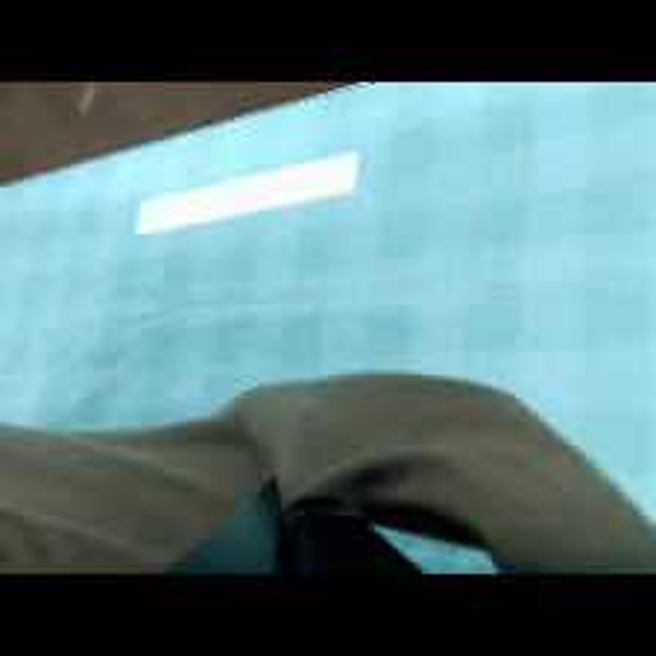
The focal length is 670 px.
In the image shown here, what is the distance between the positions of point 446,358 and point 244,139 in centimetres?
31.9

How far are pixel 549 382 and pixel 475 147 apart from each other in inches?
7.75

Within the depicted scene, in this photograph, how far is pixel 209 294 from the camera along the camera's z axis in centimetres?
62.2

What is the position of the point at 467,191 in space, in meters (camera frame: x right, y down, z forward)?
(0.137, -0.130, 0.506)

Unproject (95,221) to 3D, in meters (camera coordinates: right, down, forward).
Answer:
(-0.212, -0.160, 0.749)

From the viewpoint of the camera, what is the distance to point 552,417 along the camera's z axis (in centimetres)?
42.3

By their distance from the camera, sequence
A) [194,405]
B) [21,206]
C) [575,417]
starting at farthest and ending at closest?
[21,206]
[194,405]
[575,417]

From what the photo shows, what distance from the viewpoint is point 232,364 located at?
583 millimetres

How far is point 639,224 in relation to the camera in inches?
16.98

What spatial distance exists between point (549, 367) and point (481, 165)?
0.170 meters

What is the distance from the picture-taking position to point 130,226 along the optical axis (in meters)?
0.712

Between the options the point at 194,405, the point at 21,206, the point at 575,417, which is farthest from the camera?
the point at 21,206

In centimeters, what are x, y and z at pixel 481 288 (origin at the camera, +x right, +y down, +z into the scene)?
(13.9, -5.4, 47.5)

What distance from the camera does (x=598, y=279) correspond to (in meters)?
0.433

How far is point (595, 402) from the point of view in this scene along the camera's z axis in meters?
0.411

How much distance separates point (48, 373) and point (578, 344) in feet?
1.738

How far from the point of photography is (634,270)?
0.423 meters

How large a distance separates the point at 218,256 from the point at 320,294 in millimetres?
128

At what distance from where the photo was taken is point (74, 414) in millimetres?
680

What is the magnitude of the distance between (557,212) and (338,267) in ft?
0.560

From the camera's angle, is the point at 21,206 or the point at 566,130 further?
the point at 21,206

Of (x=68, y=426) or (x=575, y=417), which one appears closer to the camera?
(x=575, y=417)

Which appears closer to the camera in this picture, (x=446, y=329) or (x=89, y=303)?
(x=446, y=329)
